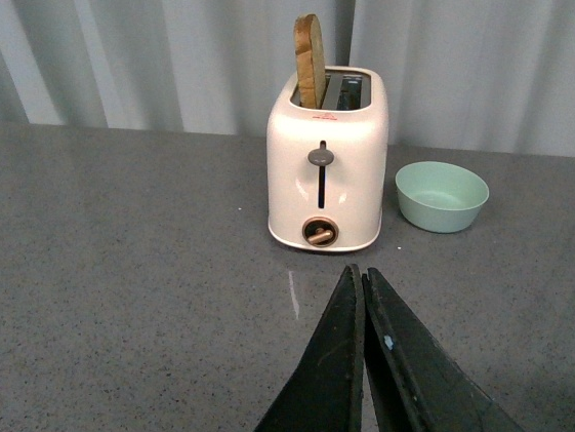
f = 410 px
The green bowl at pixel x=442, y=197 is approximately 11.4 cm in width.
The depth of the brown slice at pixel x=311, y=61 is 43.3 cm.
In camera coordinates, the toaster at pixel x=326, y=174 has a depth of 40.4 cm.
